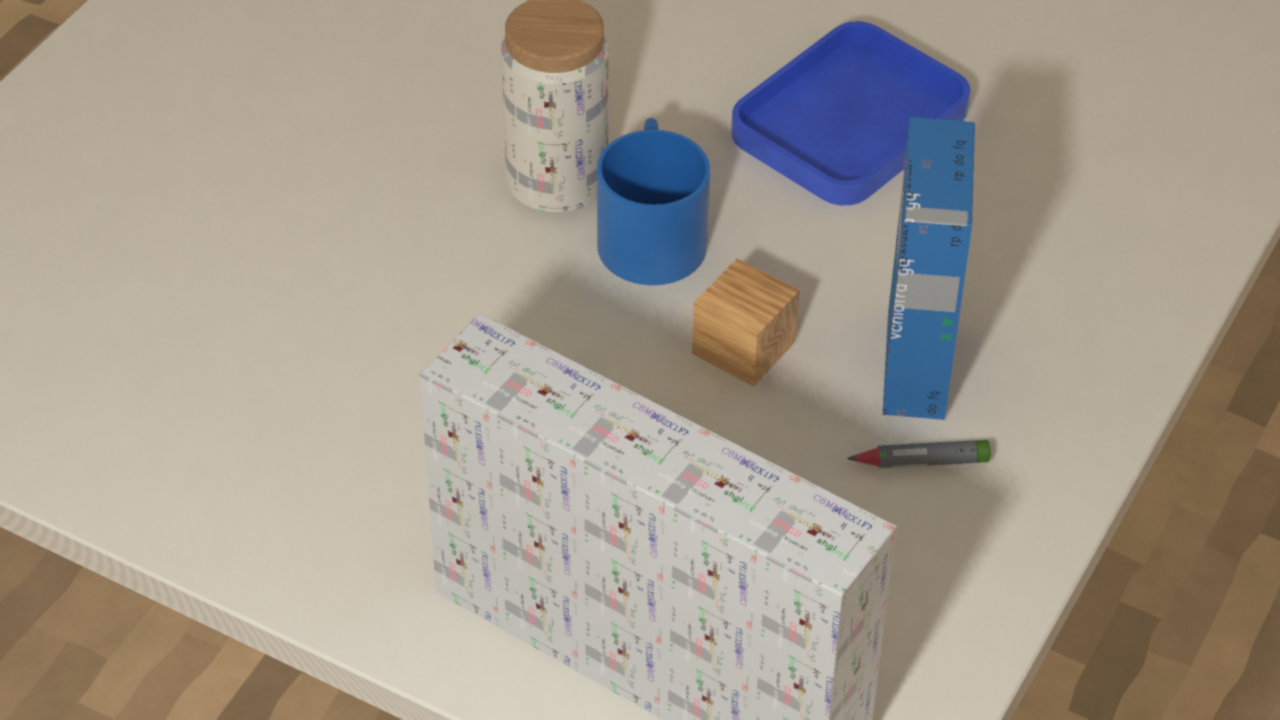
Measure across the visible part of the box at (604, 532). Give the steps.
Actual span ≈ 30.0 cm
Endpoints: (425, 441), (877, 672)
Apparent span = √((877 − 425)² + (672 − 441)²) = 508 px
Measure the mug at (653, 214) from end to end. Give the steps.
Actual span ≈ 12.0 cm
Endpoints: (653, 118), (653, 285)
Apparent span = 285 − 118 = 167 px
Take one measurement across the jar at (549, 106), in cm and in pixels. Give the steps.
Actual span ≈ 7.3 cm
Endpoints: (503, 106), (607, 106)
Apparent span = 607 − 503 = 104 px
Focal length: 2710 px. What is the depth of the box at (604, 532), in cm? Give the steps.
Depth = focal length × actual span / apparent span = 2710 × 30.0 / 508 = 160.0 cm
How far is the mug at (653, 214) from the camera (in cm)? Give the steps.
Depth = focal length × actual span / apparent span = 2710 × 12.0 / 167 = 194.7 cm
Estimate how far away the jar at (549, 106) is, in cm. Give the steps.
Depth = focal length × actual span / apparent span = 2710 × 7.3 / 104 = 190.2 cm
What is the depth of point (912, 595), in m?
1.73
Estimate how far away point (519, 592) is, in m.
1.67
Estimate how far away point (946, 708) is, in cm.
167.3
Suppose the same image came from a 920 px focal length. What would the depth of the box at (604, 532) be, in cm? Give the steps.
Depth = focal length × actual span / apparent span = 920 × 30.0 / 508 = 54.3 cm
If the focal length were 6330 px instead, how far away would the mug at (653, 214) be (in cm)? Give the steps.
Depth = focal length × actual span / apparent span = 6330 × 12.0 / 167 = 454.9 cm
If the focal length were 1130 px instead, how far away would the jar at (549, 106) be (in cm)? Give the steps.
Depth = focal length × actual span / apparent span = 1130 × 7.3 / 104 = 79.3 cm
